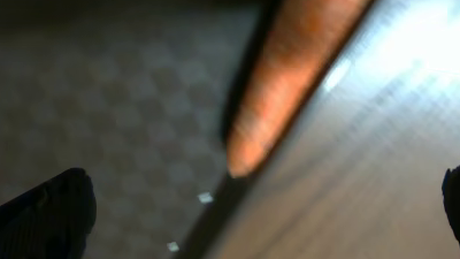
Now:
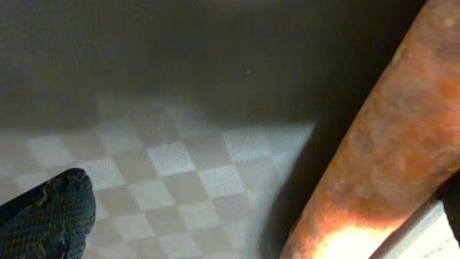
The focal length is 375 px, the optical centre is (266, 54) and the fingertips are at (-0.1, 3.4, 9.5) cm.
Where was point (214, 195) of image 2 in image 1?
[188, 86]
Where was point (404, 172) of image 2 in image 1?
[307, 31]
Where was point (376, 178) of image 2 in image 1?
[290, 37]
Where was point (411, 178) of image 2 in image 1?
[312, 36]
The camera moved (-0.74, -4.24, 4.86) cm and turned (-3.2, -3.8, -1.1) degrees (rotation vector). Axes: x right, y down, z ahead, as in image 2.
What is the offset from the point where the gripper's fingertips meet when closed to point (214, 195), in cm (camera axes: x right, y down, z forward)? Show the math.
In image 1: (188, 86)
Lens distortion: small
Corrected for the turn = (188, 86) rotated by (3.2, 3.8, 1.1) degrees = (213, 63)
Disparity in y = 63 - 195 = -132 px
Pixels from centre = 63 - 54 = 9 px
Depth = (focal length × move down - pixels from centre × move ahead) / disparity = (375 × (-4.24) - 9 × 4.86) / (-132) = (-1590 - 43.74) / (-132) = -1633.74 / (-132) = 12.4 cm
Right of the camera = (x - centre x) × depth / focal length = (214 - 266) × 12.4 / 375 = -1.7 cm
Down from the camera = (y - centre y) × depth / focal length = (195 - 54) × 12.4 / 375 = 4.7 cm
From the fingertips = (right, down, depth) - fingertips = (-1.7, 4.7, 12.4) - (-0.1, 3.4, 9.5) = (-1.6, 1.3, 2.9) cm
Would closing now pinch that exact spot? no
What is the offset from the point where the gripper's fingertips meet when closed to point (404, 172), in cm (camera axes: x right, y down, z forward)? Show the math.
In image 1: (307, 31)
Lens distortion: small
Corrected for the turn = (307, 31) rotated by (3.2, 3.8, 1.1) degrees = (333, 11)
Disparity in y = 11 - 172 = -161 px
Pixels from centre = 11 - 54 = -43 px
Depth = (focal length × move down - pixels from centre × move ahead) / disparity = (375 × (-4.24) - (-43) × 4.86) / (-161) = (-1590 - (-208.98)) / (-161) = -1381.02 / (-161) = 8.6 cm
Right of the camera = (x - centre x) × depth / focal length = (404 - 266) × 8.6 / 375 = 3.2 cm
Down from the camera = (y - centre y) × depth / focal length = (172 - 54) × 8.6 / 375 = 2.7 cm
From the fingertips = (right, down, depth) - fingertips = (3.2, 2.7, 8.6) - (-0.1, 3.4, 9.5) = (3.3, -0.7, -0.9) cm
Would closing now pinch that exact spot? maybe
